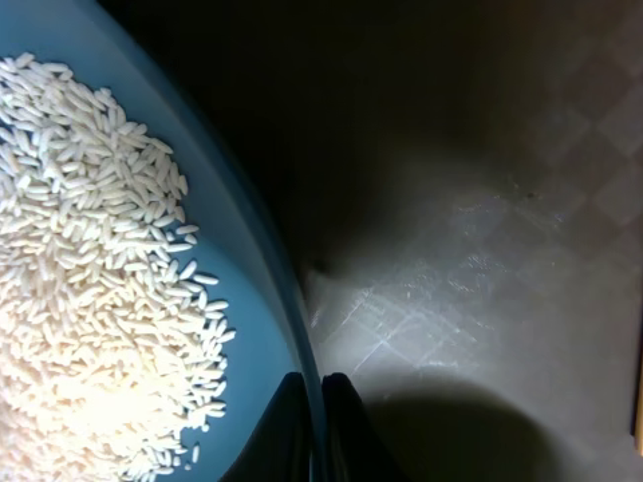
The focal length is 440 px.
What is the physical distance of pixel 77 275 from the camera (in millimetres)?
114

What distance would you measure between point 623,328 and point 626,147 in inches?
1.92

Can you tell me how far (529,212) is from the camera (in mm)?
109

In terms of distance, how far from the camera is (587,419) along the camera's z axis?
0.128m

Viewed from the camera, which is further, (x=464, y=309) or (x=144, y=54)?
(x=464, y=309)

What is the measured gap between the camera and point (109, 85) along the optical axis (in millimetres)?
98

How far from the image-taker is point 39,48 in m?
0.097

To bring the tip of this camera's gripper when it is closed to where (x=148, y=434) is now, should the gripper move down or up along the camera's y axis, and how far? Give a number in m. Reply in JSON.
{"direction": "down", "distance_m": 0.025}

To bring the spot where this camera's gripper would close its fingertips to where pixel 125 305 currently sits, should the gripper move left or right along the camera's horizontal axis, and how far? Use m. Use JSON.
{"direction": "left", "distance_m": 0.050}

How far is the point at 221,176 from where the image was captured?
4.04 inches

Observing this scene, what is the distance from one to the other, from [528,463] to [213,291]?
11.0 centimetres

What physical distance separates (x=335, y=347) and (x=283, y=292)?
2.7 cm

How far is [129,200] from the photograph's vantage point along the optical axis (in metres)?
0.106

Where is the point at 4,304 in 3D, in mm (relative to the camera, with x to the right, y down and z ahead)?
(-89, 18, 119)

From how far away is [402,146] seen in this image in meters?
0.106

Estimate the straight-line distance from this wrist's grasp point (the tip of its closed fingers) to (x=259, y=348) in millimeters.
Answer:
25

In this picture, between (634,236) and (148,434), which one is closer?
(634,236)

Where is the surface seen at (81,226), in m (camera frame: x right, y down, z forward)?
(-0.062, -0.004, 0.109)

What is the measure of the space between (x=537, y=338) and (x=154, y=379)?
0.108 m

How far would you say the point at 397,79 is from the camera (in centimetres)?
10.1

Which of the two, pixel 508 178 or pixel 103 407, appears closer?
pixel 508 178

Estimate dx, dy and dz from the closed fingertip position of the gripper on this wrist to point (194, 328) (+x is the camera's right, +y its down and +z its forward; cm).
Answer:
(-3.1, -1.0, 2.2)

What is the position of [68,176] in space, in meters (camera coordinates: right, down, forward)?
(-0.062, -0.016, 0.105)

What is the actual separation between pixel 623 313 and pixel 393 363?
0.062 m

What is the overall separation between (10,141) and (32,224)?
0.021 metres
